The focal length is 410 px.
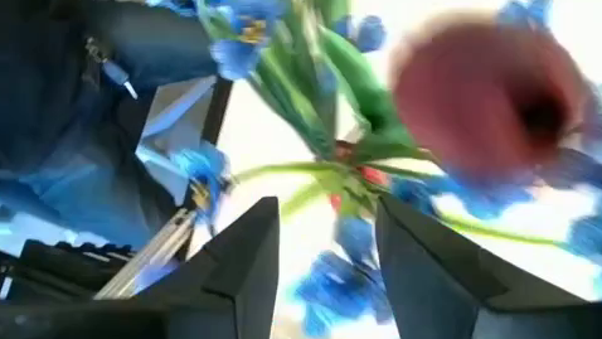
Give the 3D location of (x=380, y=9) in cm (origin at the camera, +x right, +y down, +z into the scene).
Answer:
(8.4, -16.8, 42.0)

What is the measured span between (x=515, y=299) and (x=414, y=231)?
0.093ft

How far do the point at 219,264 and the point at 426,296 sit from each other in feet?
0.137

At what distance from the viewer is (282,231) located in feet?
1.350

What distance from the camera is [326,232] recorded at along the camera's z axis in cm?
39.7

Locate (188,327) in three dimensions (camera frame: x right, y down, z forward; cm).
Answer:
(-1.0, 1.4, 3.6)

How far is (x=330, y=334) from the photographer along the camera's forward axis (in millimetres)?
379

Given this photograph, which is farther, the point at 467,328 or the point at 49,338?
the point at 467,328

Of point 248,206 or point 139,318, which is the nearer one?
point 139,318

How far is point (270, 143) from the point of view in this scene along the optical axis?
43.3cm

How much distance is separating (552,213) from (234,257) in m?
0.349

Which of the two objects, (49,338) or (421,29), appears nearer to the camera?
(49,338)

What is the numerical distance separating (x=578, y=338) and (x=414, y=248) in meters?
0.040

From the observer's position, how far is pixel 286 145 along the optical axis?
427 mm

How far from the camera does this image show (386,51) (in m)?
0.411

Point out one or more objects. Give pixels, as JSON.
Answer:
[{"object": "green stems", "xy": [304, 111]}]

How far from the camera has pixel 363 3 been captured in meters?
0.428

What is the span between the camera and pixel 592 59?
35.1 cm
